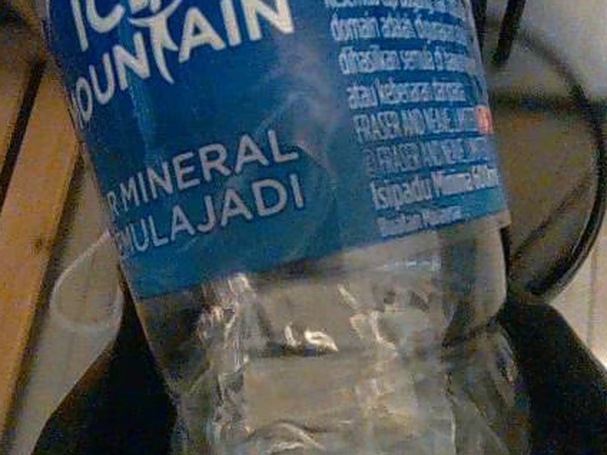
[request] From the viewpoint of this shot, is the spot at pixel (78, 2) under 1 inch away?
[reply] no
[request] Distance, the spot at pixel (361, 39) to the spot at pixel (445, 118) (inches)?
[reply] 0.5
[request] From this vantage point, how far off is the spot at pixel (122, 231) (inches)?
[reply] 2.6
